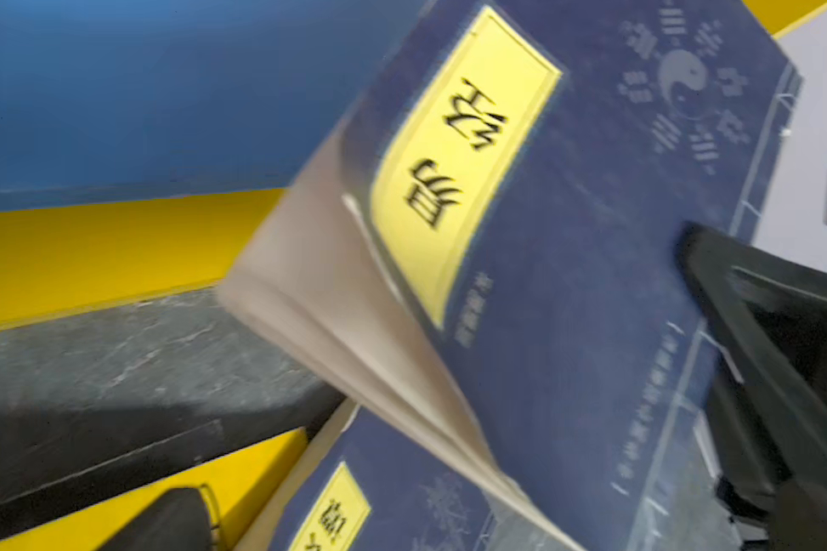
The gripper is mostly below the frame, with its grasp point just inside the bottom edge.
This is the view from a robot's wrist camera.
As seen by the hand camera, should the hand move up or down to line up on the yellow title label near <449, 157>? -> up
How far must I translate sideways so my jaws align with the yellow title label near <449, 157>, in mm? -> left by 5mm
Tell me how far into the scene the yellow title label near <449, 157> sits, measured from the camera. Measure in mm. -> 144mm
